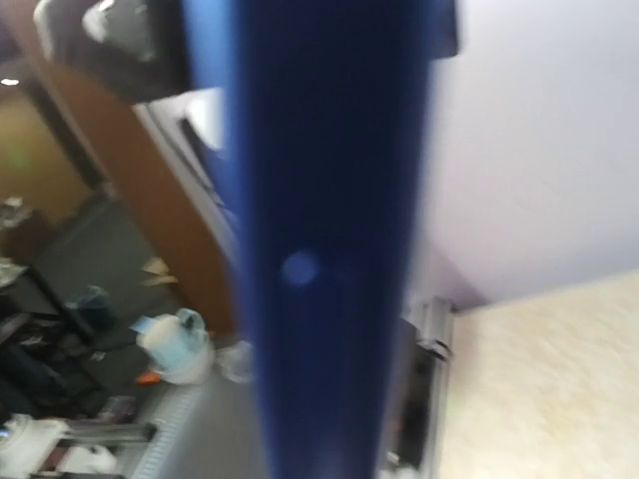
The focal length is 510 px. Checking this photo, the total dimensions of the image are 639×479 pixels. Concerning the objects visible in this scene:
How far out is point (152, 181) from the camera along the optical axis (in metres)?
1.607

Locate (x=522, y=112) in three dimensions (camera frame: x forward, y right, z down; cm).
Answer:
(62.7, 27.2, -16.7)

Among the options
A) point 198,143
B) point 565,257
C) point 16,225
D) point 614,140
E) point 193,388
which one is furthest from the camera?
point 16,225

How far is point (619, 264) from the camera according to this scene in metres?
0.699

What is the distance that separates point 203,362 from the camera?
933 millimetres

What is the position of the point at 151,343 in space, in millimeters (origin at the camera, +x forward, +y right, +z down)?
(896, -298, 189)

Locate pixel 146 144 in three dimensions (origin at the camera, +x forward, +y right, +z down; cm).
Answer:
(153.1, -52.5, -29.9)

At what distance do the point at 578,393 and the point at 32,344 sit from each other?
11.910ft

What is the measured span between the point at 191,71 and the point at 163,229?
1589 millimetres

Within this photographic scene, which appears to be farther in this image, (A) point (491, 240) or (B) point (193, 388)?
(B) point (193, 388)

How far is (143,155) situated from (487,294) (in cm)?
117.6

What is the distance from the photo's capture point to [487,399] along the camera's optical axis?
1.977ft

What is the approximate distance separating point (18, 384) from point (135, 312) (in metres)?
1.124

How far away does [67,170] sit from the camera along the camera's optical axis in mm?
4752

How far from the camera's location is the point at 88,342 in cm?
359.5

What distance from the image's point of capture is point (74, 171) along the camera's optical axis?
4804mm

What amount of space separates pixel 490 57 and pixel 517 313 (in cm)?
35.9

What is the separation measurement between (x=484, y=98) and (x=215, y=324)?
59.68 inches

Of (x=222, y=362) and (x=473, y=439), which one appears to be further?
(x=222, y=362)

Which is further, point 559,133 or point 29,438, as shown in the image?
point 29,438

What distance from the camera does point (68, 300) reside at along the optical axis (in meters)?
3.894

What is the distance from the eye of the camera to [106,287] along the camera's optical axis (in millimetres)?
4221

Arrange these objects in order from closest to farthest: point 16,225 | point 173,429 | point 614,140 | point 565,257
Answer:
point 614,140
point 565,257
point 173,429
point 16,225
